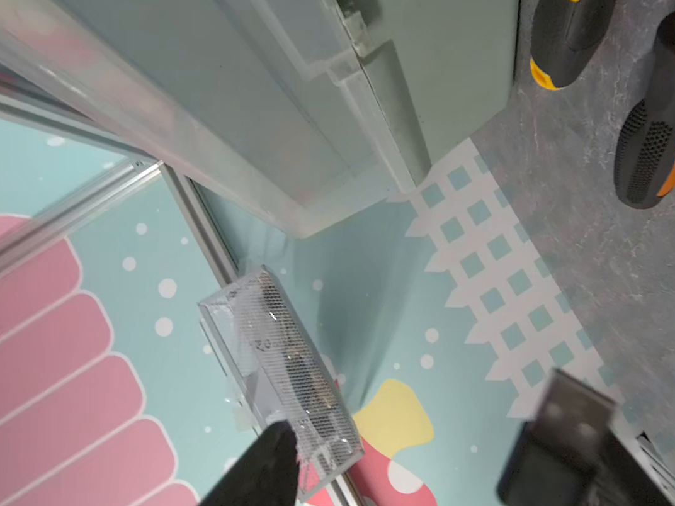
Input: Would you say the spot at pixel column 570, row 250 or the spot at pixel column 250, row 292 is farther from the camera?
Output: spot at pixel column 250, row 292
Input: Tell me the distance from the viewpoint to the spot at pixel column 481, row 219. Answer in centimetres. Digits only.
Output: 63.9
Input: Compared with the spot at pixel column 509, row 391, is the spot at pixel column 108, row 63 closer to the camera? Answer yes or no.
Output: yes
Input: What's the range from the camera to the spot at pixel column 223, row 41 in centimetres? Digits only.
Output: 20.0
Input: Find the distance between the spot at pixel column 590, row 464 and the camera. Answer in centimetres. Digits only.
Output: 7.7
